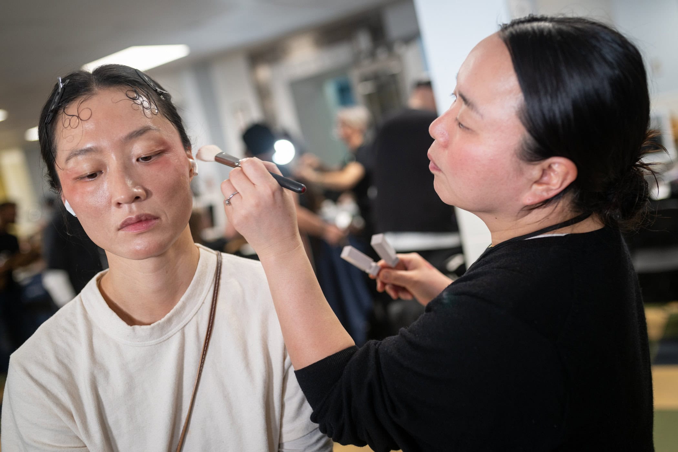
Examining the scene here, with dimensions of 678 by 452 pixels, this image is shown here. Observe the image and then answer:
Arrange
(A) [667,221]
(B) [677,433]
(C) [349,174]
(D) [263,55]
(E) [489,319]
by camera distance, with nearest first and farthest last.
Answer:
(E) [489,319], (B) [677,433], (A) [667,221], (C) [349,174], (D) [263,55]

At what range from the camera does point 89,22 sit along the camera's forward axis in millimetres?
4227

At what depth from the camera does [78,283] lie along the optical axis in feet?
3.51

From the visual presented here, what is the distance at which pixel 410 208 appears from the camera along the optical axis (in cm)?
241

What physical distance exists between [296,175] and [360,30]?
12.3 ft

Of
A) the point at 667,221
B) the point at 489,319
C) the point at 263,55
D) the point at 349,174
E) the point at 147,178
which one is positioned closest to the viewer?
the point at 489,319

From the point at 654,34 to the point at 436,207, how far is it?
15.1ft

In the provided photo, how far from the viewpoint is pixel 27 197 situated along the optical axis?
9070 mm

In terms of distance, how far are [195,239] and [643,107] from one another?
1.76 meters

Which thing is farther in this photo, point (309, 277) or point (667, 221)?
point (667, 221)

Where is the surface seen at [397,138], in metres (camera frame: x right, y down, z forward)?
(0.27, -0.41, 2.42)

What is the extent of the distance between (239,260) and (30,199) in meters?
9.57

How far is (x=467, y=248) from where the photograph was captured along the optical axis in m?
2.10

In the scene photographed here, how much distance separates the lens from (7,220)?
179 inches

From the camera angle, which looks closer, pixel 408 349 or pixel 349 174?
pixel 408 349

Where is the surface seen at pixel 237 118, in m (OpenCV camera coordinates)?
(-1.47, -1.57, 7.54)

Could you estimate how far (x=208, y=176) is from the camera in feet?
24.1

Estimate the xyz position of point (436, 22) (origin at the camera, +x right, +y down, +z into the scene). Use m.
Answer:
(0.38, -0.79, 2.01)

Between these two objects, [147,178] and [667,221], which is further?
[667,221]

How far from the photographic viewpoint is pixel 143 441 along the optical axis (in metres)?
0.85

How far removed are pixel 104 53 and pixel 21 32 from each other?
1300 millimetres

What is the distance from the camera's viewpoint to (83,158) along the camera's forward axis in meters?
0.81

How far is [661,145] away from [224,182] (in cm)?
73
